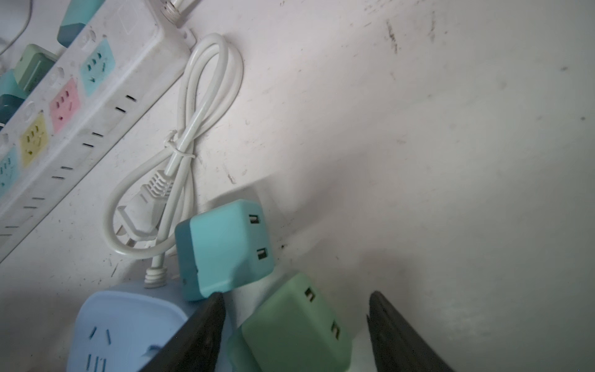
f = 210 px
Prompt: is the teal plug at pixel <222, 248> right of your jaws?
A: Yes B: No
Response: B

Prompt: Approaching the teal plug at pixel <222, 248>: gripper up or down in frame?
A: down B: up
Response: B

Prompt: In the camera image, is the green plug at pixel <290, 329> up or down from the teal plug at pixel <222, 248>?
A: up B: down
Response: B

